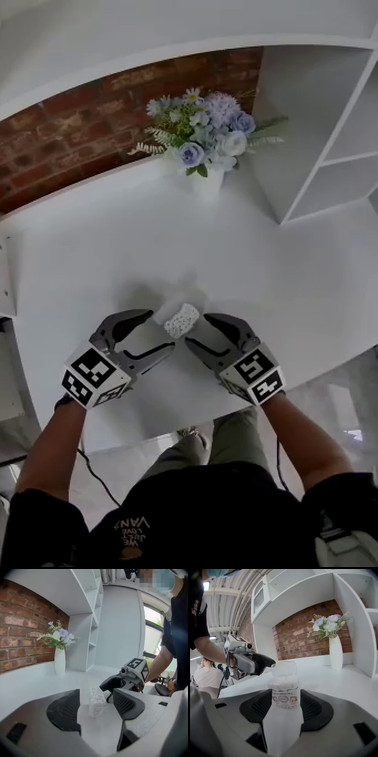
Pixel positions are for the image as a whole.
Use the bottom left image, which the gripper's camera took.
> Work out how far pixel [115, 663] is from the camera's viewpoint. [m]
0.795 metres
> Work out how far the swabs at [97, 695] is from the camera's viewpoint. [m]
0.137 metres
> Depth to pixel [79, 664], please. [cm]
48.2 centimetres
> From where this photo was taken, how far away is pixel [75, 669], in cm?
49.5 centimetres
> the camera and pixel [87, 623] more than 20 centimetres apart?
yes
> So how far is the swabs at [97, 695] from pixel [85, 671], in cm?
34.8 centimetres
